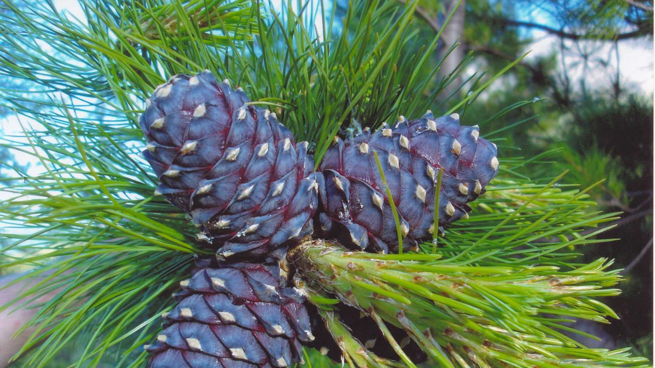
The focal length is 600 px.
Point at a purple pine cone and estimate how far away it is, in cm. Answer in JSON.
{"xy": [405, 181], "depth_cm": 21.6}
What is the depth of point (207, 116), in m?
0.198
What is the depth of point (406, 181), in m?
0.216
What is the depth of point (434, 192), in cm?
21.9
